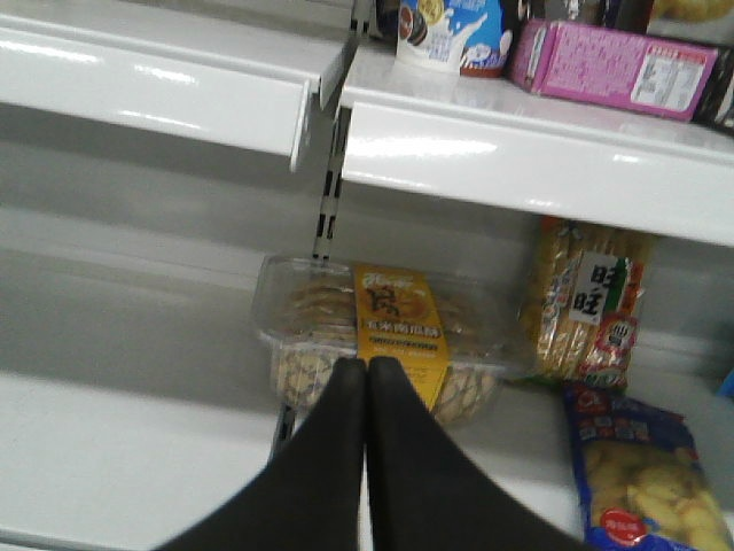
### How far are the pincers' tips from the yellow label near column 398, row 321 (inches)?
14.1

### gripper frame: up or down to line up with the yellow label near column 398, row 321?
down

